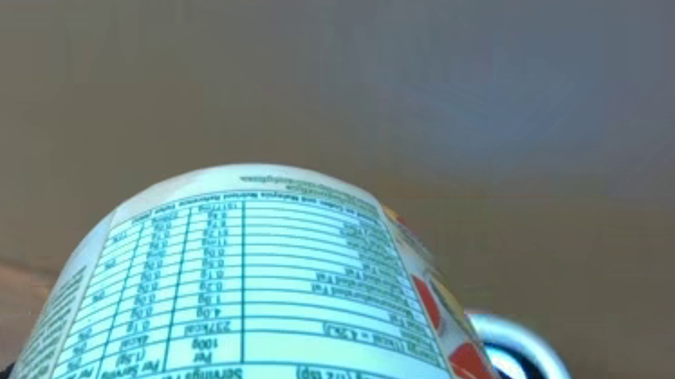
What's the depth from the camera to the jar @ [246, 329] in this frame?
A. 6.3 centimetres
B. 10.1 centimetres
A
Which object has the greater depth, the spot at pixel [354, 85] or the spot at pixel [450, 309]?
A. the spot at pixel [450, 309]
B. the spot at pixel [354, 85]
B
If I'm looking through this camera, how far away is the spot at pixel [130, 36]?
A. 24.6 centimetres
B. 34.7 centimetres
A
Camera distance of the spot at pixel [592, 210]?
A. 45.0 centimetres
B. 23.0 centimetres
B
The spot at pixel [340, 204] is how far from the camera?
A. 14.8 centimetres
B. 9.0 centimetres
B
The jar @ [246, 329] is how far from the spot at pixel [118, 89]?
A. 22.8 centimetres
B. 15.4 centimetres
A
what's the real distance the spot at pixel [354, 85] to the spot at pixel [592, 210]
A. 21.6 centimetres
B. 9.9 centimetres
B
